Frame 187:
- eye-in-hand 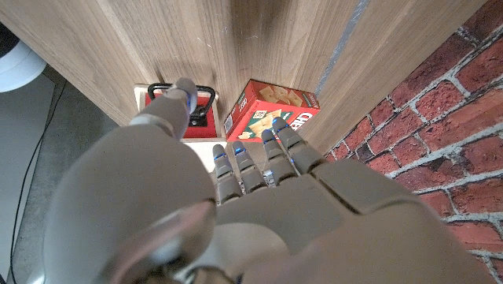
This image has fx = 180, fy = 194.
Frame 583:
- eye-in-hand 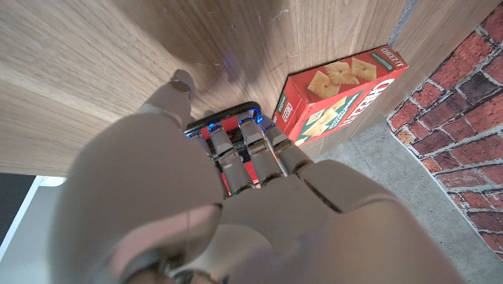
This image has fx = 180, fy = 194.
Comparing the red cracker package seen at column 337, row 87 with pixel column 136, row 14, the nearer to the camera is pixel column 136, row 14.
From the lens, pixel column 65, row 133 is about one hundred sixty-four millimetres away.
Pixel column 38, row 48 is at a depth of one hundred nine millimetres.
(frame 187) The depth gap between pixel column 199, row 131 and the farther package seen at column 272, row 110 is sixty-one millimetres.
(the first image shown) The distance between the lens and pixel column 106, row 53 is two hundred fifty-two millimetres.
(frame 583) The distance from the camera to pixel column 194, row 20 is one hundred thirty-three millimetres.
